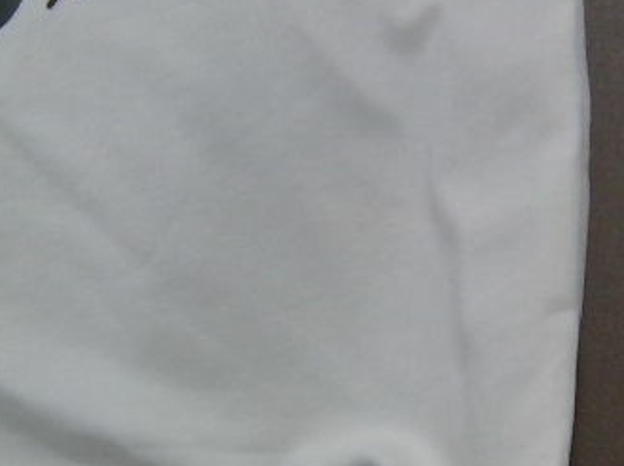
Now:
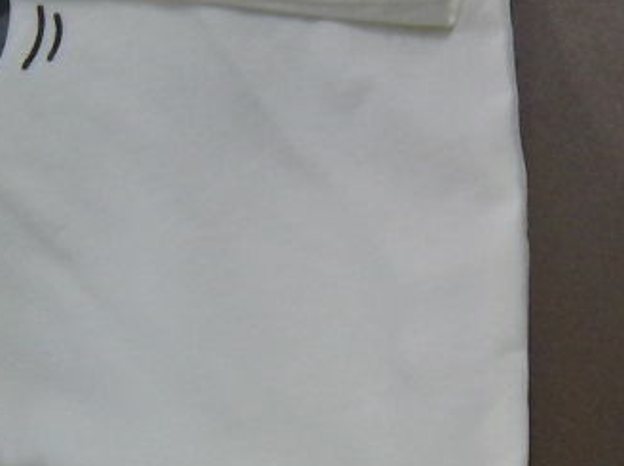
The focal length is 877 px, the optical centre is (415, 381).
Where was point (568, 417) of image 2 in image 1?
[613, 465]
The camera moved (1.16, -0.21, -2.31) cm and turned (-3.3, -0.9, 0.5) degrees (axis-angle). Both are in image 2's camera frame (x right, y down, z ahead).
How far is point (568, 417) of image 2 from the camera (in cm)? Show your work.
In image 1: (613, 465)
Lens distortion: small
Without the rotation = (613, 465) rotated by (3.3, 0.9, -0.5) degrees = (627, 413)
Shift in x = 627 - 568 = 59 px
Pixels from centre = 627 - 415 = 212 px
Depth = (focal length × move right - pixels from centre × move ahead) / shift = (877 × 1.16 - 212 × (-2.31)) / 59 = (1017.32 - (-489.72)) / 59 = 1507.04 / 59 = 25.5 cm
